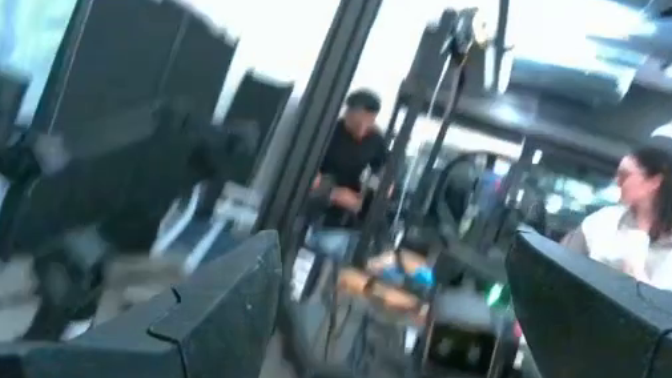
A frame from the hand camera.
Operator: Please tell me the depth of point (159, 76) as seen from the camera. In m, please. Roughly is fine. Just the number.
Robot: 2.8
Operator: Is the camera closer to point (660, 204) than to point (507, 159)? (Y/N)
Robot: Y
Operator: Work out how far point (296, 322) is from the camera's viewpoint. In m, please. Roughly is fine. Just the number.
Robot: 0.5
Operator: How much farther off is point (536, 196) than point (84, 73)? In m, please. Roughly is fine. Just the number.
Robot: 1.2
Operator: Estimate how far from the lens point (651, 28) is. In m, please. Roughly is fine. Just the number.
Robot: 2.4
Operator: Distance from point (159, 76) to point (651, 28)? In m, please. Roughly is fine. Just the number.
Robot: 3.0
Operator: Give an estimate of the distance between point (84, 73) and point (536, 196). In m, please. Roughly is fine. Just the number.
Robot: 3.3
